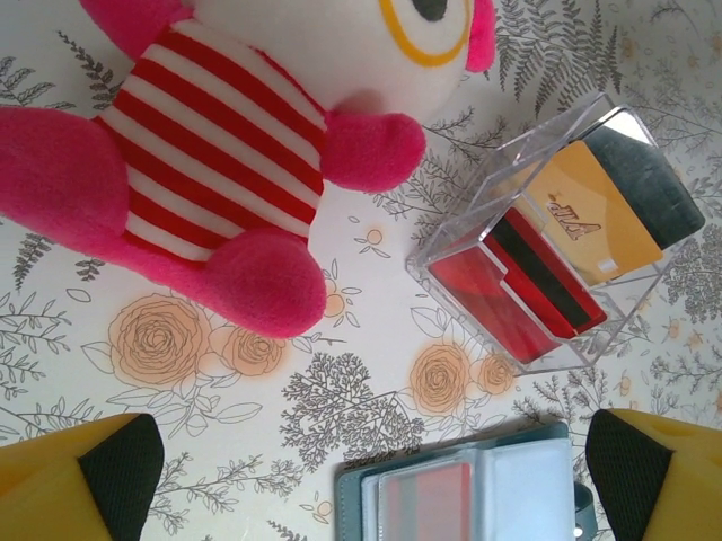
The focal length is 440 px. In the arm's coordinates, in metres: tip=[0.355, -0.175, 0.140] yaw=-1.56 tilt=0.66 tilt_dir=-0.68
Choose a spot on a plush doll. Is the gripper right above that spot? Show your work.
Plush doll: at (226, 147)
Where the gripper would land: (253, 355)
Error right in the image ~ -0.022 m
Error up in the image ~ 0.076 m
Image right, in the arm's axes = (cos(yaw), sin(yaw)) = (cos(-1.56), sin(-1.56)) = (0.011, -1.000)
Image up, in the arm's axes = (-sin(yaw), cos(yaw)) = (1.000, 0.011)
Move = error right * image right + error up * image up = -0.022 * (0.011, -1.000) + 0.076 * (1.000, 0.011) = (0.076, 0.023) m
Target = tip + move = (0.355, -0.175) + (0.076, 0.023) = (0.431, -0.152) m
Distance to move = sqrt(0.076**2 + 0.023**2) = 0.079 m
Lined up (within 0.02 m)? 0.079 >= 0.02, so no
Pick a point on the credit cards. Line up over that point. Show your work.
Credit cards: at (587, 220)
Where the gripper would land: (253, 355)
Error right in the image ~ 0.167 m
Error up in the image ~ 0.065 m
Image right, in the arm's axes = (cos(yaw), sin(yaw)) = (cos(-1.56), sin(-1.56)) = (0.011, -1.000)
Image up, in the arm's axes = (-sin(yaw), cos(yaw)) = (1.000, 0.011)
Move = error right * image right + error up * image up = 0.167 * (0.011, -1.000) + 0.065 * (1.000, 0.011) = (0.067, -0.166) m
Target = tip + move = (0.355, -0.175) + (0.067, -0.166) = (0.422, -0.341) m
Distance to move = sqrt(0.067**2 + (-0.166)**2) = 0.179 m
Lined up already (within 0.02 m)? 0.179 >= 0.02, so no
